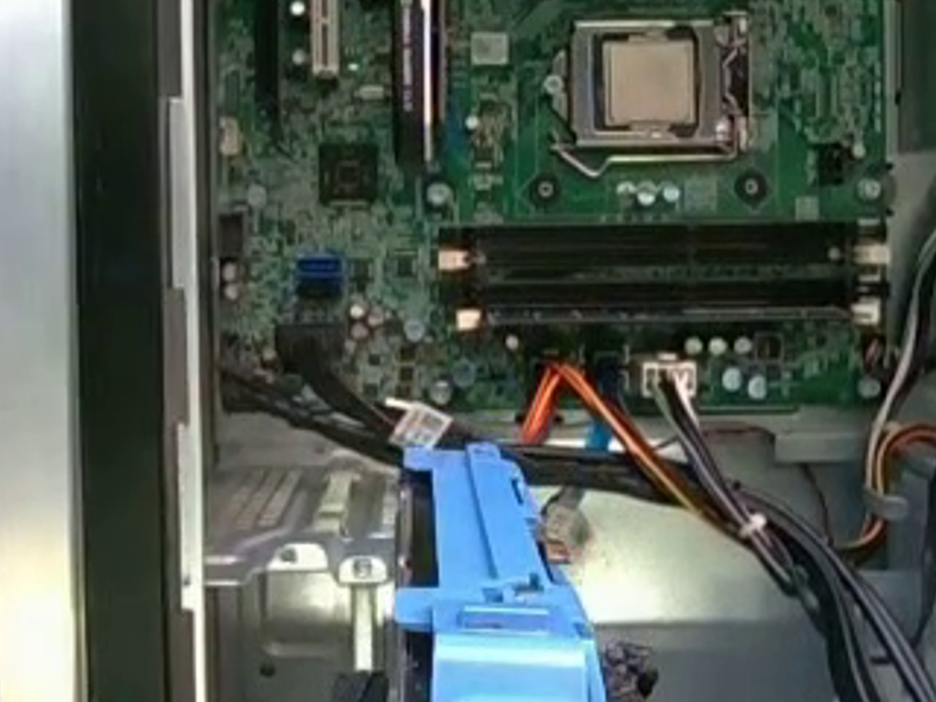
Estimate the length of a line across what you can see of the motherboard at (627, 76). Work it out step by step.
Real span ≈ 24.3 cm
Endpoints: (214, 76), (884, 76)
Span in pixels = 884 - 214 = 670 px
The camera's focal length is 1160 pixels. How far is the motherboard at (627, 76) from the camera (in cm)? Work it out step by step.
Depth = focal length · real span / span in pixels = 1160 · 24.3 / 670 = 42.1 cm
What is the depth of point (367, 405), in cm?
35.7
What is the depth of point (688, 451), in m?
0.38
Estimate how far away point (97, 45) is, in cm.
26.3
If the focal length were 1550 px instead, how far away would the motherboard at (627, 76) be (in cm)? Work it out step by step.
Depth = focal length · real span / span in pixels = 1550 · 24.3 / 670 = 56.2 cm
